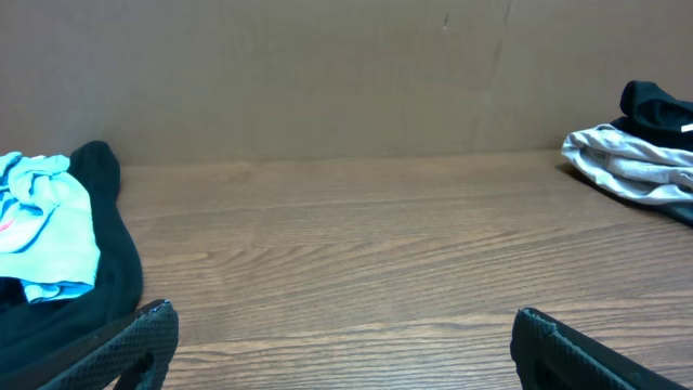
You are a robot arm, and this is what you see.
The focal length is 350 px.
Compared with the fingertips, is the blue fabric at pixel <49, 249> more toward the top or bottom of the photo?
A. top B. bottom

A

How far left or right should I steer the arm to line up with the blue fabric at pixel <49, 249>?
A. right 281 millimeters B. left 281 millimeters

B

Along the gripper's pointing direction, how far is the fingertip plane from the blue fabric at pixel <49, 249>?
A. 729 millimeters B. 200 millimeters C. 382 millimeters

B

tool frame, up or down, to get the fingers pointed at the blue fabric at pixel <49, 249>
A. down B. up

A

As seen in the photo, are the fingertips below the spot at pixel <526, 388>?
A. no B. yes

A

